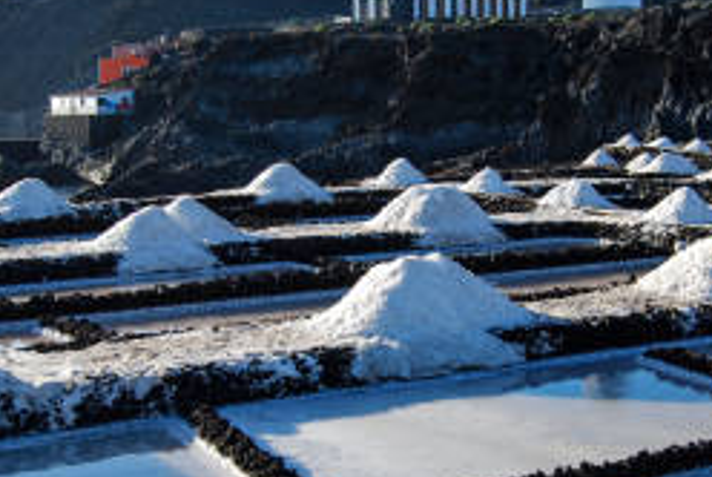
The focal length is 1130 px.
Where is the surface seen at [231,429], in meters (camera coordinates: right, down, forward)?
(-1.20, 1.84, 10.81)

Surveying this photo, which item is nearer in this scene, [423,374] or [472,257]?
[423,374]

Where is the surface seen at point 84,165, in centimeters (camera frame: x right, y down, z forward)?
(-1704, -456, 7184)

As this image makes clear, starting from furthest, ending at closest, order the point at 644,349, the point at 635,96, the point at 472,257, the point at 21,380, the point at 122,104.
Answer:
the point at 122,104, the point at 635,96, the point at 472,257, the point at 644,349, the point at 21,380

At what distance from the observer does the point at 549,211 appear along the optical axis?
27556 millimetres

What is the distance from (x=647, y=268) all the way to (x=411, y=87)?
149 feet

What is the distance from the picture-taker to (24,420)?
37.0 ft

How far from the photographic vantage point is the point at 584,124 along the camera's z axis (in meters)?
60.3

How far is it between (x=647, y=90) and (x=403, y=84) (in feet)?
47.5

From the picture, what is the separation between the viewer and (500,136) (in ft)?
208

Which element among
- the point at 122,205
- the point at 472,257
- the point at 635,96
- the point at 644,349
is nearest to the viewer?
the point at 644,349

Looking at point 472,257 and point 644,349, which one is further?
point 472,257

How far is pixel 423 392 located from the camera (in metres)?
12.8

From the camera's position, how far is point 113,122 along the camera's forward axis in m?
74.1

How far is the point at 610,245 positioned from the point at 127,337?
10.3m

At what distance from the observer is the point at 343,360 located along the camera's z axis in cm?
1291

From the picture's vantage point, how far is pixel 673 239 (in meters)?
22.1

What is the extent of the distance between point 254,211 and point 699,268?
14.3 metres

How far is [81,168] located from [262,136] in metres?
12.1

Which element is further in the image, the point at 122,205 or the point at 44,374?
the point at 122,205

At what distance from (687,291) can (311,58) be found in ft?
188

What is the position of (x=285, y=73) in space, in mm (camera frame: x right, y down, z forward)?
(-4391, -10357, 71787)

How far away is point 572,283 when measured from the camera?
19.5 meters
